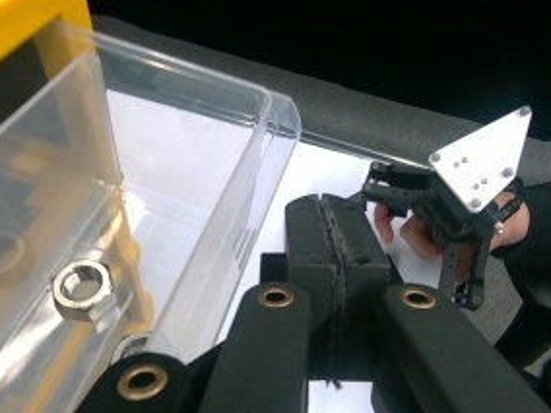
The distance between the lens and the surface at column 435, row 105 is 1.47 m.
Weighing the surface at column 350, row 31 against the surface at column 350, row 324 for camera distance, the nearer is the surface at column 350, row 324.
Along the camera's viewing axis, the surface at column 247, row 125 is 0.16 m out.
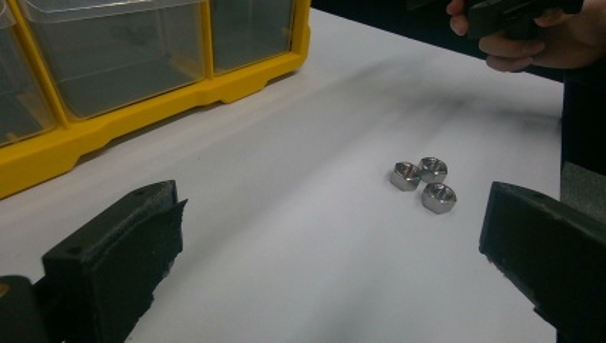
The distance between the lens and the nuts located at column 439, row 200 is 0.22 m.
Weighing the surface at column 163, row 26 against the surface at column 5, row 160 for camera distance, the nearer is the surface at column 5, row 160.
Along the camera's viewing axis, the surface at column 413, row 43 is 0.53 m out.
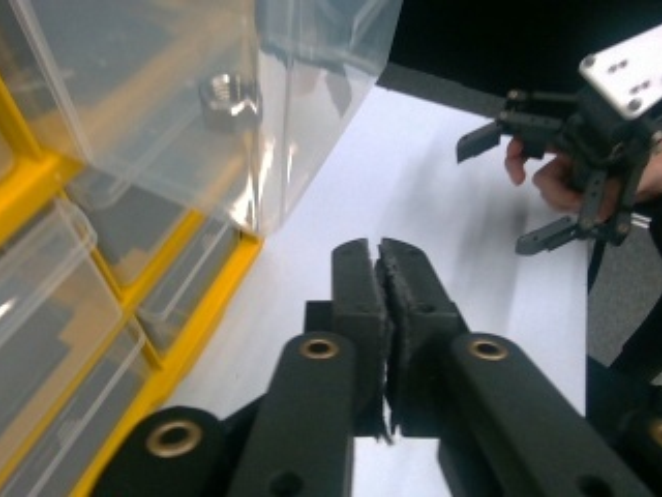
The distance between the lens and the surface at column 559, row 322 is 0.39 m.
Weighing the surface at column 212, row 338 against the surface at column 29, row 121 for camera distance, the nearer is the surface at column 29, row 121.
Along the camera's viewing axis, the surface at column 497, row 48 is 1.34 m out.
